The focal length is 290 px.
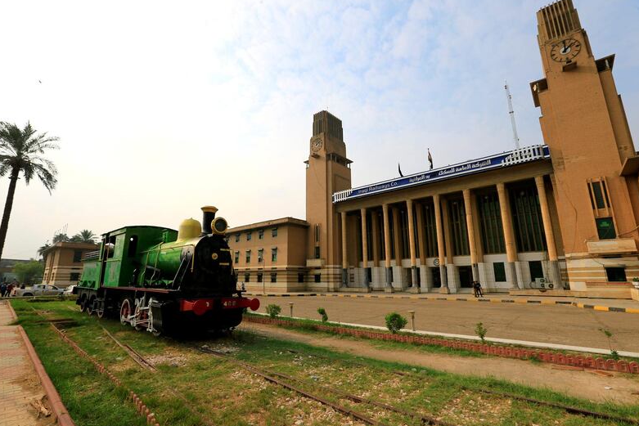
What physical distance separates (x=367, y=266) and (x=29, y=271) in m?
86.4

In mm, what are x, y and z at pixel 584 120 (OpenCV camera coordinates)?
(23078, -8054, 25571)

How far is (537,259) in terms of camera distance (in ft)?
96.3

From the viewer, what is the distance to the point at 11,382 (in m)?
6.11

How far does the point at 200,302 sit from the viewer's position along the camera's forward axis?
8.95 m

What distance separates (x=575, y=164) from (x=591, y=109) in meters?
5.01

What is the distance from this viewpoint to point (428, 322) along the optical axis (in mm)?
13920

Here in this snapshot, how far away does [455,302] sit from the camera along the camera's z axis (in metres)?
24.3

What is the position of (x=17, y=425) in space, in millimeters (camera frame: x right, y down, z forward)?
(-4565, 3215, 4373)

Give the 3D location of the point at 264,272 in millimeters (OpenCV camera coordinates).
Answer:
(-8375, 9100, 44342)

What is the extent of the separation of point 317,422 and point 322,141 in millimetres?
44008

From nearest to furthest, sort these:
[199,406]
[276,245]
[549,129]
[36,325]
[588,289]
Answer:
[199,406]
[36,325]
[588,289]
[549,129]
[276,245]

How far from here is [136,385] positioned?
19.2 ft

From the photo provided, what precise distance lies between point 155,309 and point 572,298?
29.5 meters

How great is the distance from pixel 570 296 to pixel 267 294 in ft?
108

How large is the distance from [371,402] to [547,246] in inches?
1196

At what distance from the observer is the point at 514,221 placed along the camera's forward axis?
105 feet

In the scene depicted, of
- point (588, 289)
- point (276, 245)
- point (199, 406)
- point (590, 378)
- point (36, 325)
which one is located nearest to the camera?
point (199, 406)

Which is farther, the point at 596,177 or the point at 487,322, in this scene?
the point at 596,177

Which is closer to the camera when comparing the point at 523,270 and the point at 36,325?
the point at 36,325

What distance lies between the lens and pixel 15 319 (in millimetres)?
14474

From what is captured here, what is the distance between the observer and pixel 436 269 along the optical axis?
36.3 metres

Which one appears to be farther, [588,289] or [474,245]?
[474,245]
